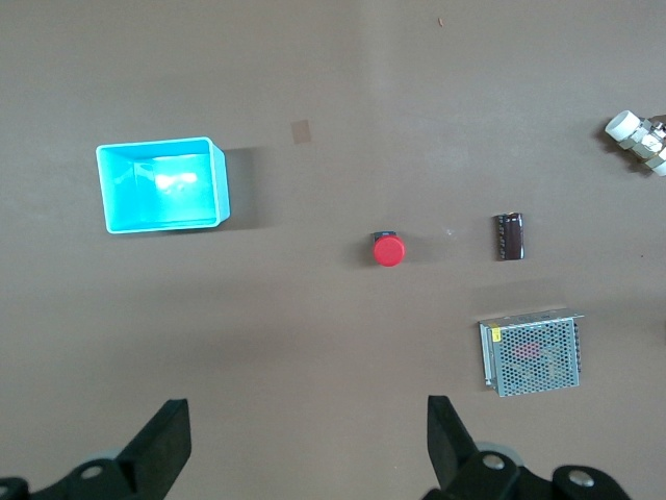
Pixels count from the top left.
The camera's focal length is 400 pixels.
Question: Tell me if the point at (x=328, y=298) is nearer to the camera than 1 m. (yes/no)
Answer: Yes.

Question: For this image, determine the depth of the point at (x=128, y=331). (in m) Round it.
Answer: 0.60 m.

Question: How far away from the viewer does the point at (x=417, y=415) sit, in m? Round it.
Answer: 0.60 m.

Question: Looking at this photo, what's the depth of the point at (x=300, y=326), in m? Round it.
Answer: 0.59 m.

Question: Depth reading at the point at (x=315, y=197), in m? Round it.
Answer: 0.56 m.

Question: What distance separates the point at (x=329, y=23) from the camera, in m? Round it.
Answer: 0.53 m.

